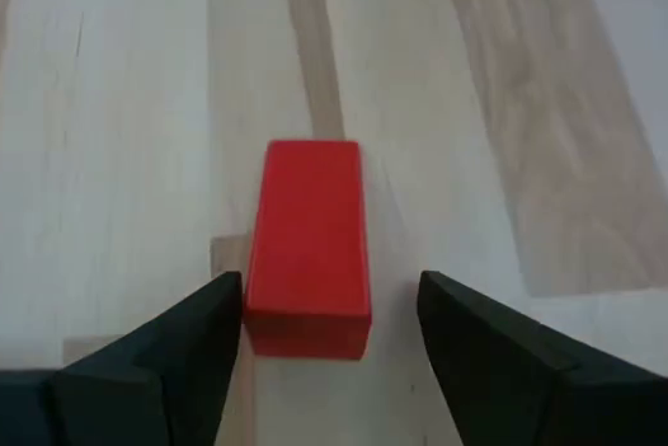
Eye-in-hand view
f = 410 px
Centering the claw on the flat red block at (307,248) means moving it 7 millimetres left and 15 millimetres up.
The depth of the flat red block at (307,248) is 98 millimetres.
